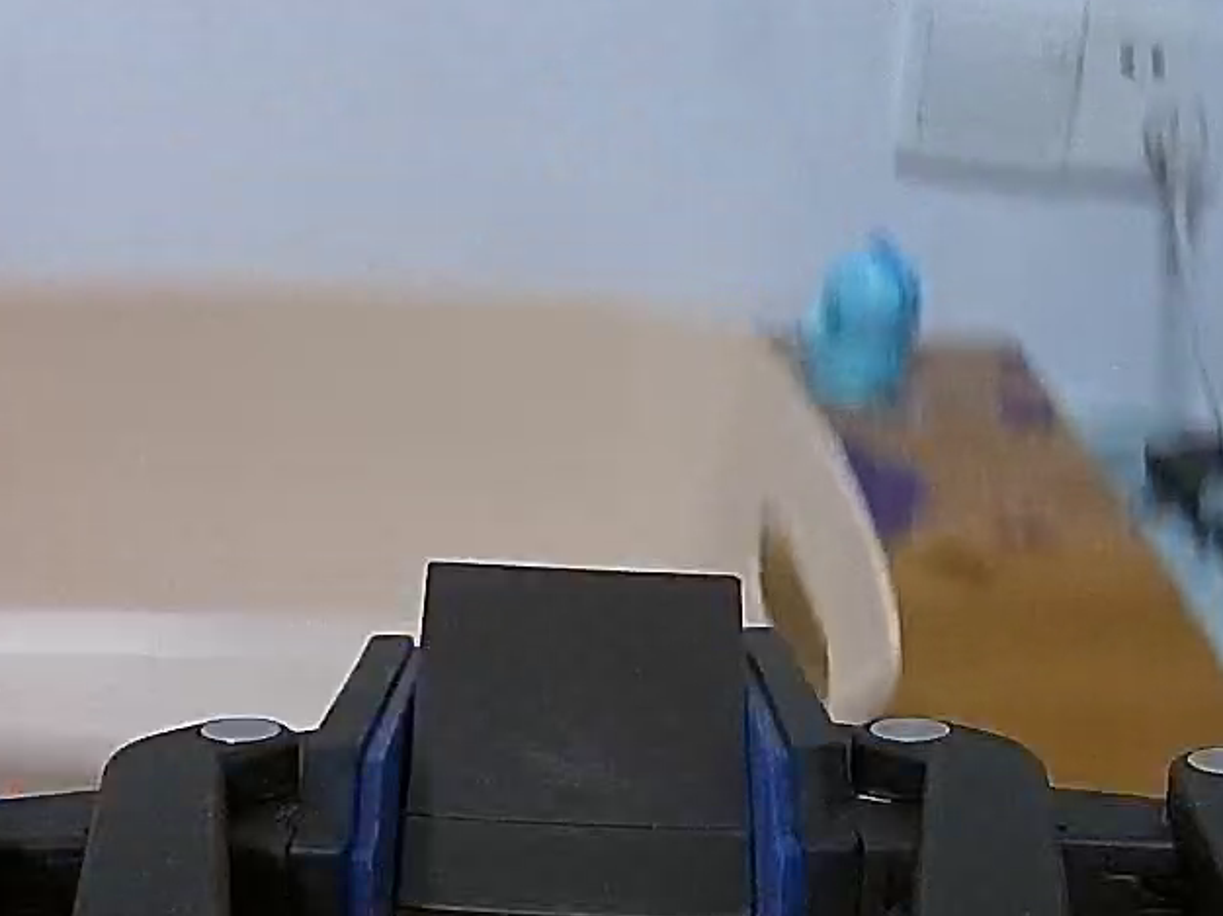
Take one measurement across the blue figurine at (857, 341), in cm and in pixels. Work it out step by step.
Physical span ~ 7.9 cm
Endpoints: (837, 409), (888, 239)
Span in pixels = sqrt((888 - 837)**2 + (409 - 239)**2) = 177 px
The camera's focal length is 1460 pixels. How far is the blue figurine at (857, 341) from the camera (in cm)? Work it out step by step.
Depth = focal length * physical span / span in pixels = 1460 * 7.9 / 177 = 65.2 cm
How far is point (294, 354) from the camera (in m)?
0.416
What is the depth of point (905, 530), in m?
0.540
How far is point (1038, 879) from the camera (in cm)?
7.7
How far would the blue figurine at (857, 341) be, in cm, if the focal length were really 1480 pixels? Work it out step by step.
Depth = focal length * physical span / span in pixels = 1480 * 7.9 / 177 = 66.1 cm
